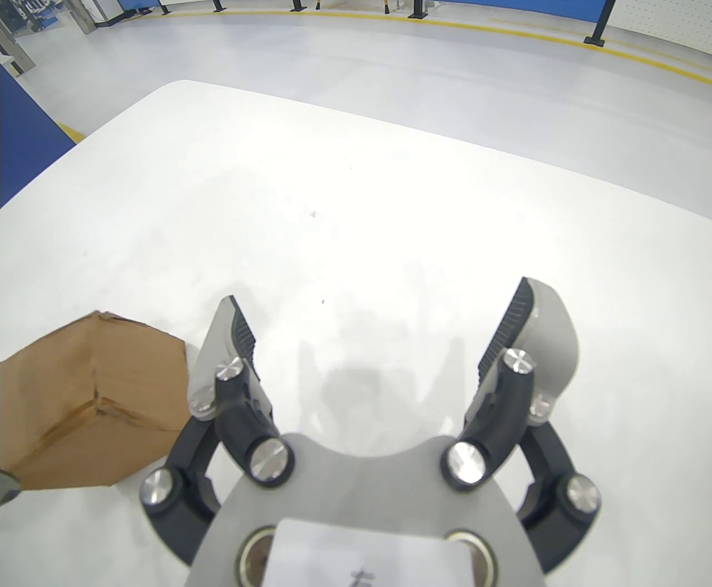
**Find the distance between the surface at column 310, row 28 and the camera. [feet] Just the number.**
8.2

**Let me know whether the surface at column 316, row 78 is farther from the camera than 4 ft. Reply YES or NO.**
YES

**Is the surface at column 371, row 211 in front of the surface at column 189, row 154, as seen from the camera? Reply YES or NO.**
YES

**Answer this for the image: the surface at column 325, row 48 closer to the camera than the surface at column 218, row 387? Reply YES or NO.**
NO

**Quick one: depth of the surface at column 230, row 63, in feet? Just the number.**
7.4

